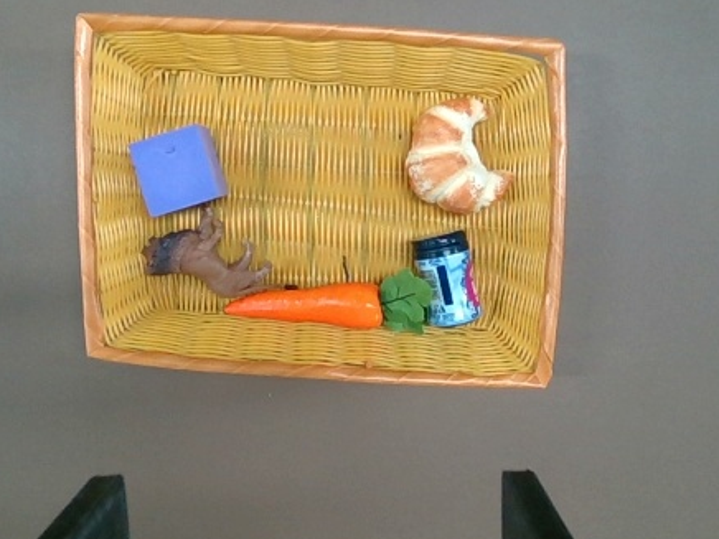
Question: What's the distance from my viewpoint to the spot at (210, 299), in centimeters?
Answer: About 58.4 cm

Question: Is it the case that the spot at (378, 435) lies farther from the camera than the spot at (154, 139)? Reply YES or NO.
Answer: YES

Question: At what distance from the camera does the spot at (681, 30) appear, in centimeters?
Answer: About 56.1 cm

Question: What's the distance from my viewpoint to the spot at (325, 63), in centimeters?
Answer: About 53.5 cm

